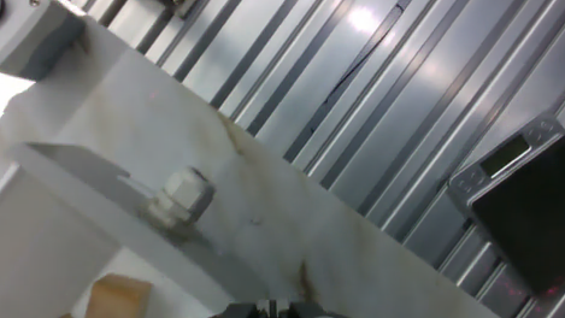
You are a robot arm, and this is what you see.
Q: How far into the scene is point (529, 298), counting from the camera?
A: 46.9 centimetres
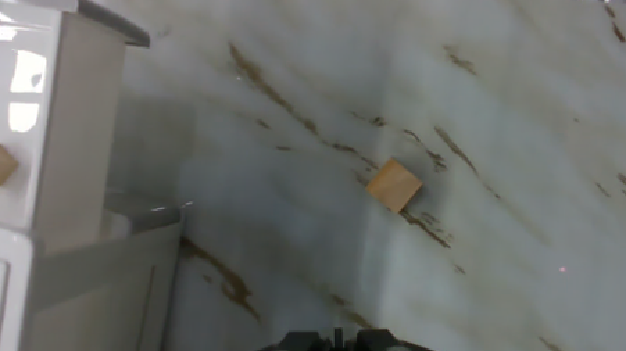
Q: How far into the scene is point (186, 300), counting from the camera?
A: 49.5 centimetres
